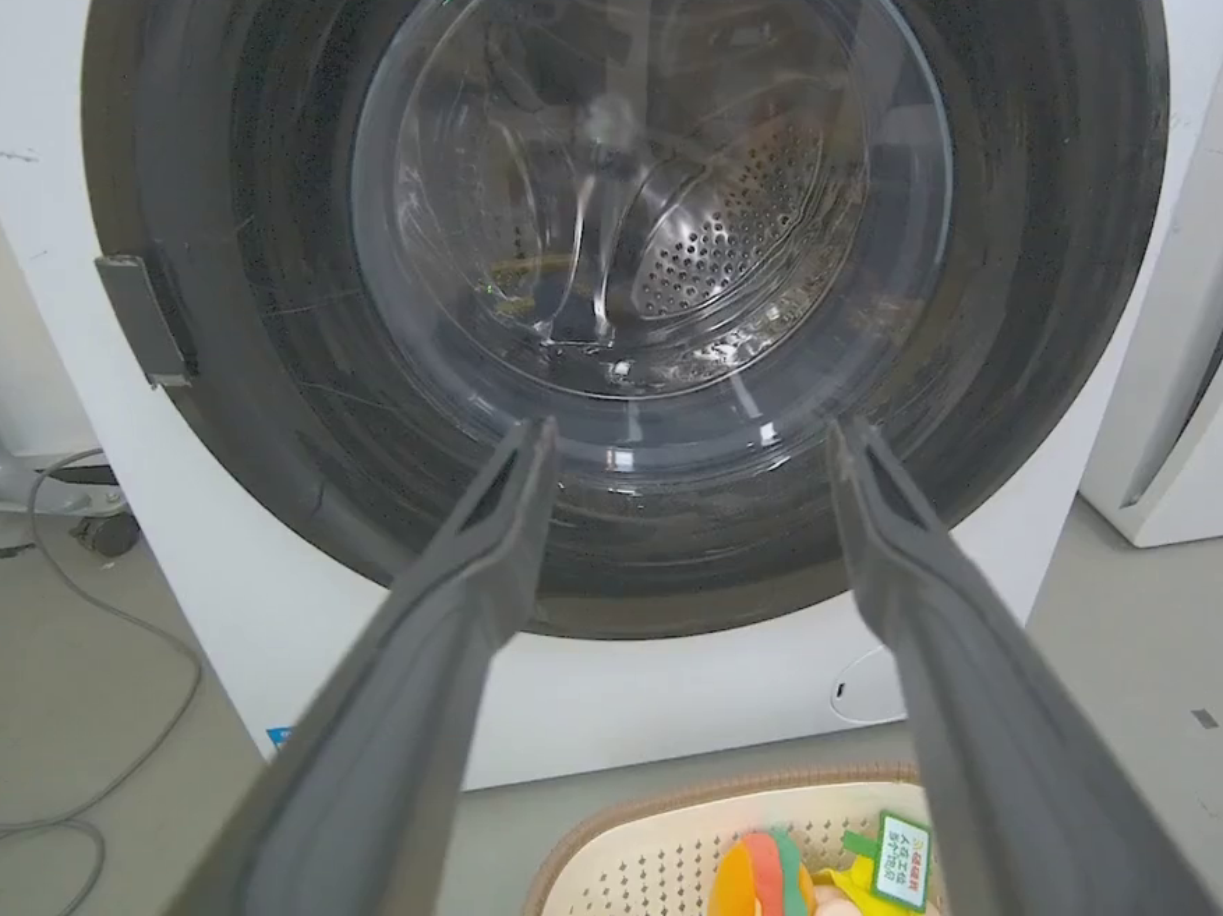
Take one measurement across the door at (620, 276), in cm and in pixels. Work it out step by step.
Actual size: about 48.9 cm
Edge pixels: (102, 276), (1135, 276)
Size in pixels = 1135 - 102 = 1033 px
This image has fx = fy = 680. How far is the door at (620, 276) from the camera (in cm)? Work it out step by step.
Distance from the camera = focal length * actual size / size in pixels = 680 * 48.9 / 1033 = 32.2 cm
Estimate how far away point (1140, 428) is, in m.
0.807
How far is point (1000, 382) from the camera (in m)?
0.392
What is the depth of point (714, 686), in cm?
53.8
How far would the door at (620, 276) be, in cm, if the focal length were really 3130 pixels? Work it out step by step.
Distance from the camera = focal length * actual size / size in pixels = 3130 * 48.9 / 1033 = 148.2 cm
